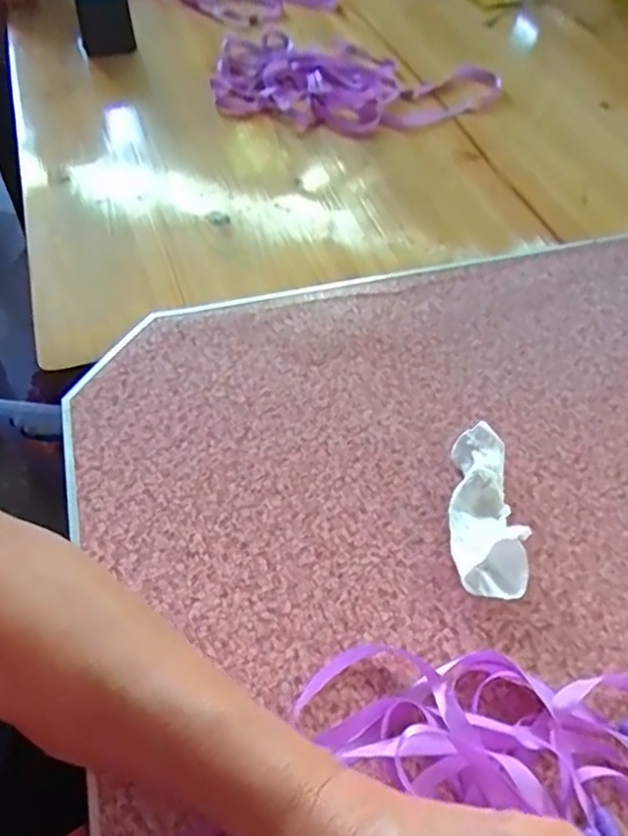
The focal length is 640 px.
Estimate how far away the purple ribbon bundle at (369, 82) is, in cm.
71.0
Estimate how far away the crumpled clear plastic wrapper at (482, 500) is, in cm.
37.5
